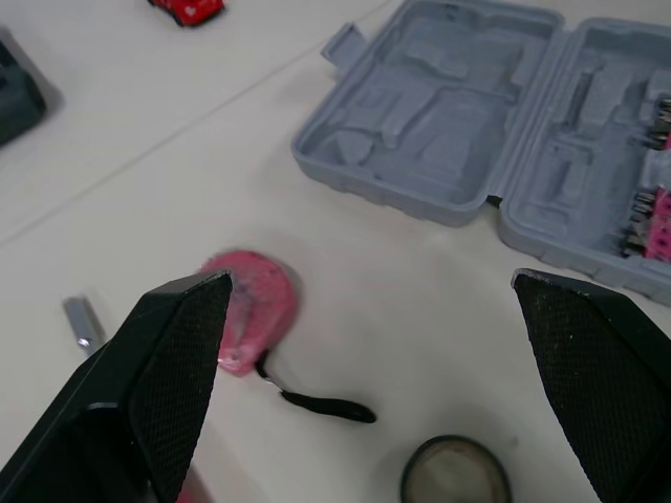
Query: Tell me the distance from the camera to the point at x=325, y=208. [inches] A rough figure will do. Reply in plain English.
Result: It's 10 inches away.
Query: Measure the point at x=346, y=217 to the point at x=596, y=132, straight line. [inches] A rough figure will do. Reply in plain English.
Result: About 6 inches.
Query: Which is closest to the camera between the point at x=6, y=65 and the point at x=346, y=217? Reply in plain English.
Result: Should be the point at x=346, y=217.
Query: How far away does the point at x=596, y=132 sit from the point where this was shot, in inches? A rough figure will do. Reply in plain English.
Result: Depth: 10 inches.
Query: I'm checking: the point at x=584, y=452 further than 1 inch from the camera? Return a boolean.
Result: true
